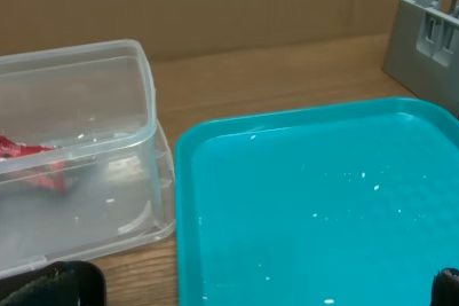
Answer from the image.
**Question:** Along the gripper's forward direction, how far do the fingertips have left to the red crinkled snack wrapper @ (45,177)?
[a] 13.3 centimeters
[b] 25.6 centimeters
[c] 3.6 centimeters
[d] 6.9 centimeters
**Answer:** [a] 13.3 centimeters

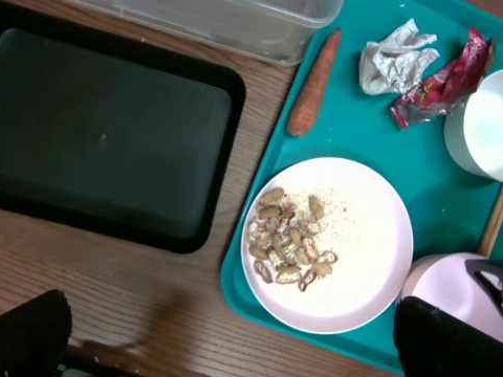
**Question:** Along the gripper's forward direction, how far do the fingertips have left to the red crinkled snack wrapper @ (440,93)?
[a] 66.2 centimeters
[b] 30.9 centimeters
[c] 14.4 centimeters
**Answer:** [b] 30.9 centimeters

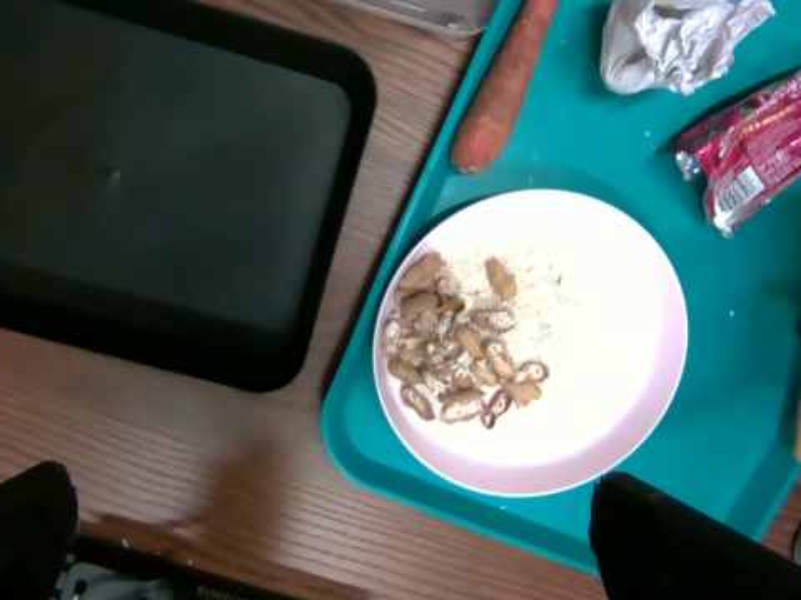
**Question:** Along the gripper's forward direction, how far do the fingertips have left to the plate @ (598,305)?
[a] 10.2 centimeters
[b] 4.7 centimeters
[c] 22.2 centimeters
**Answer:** [c] 22.2 centimeters

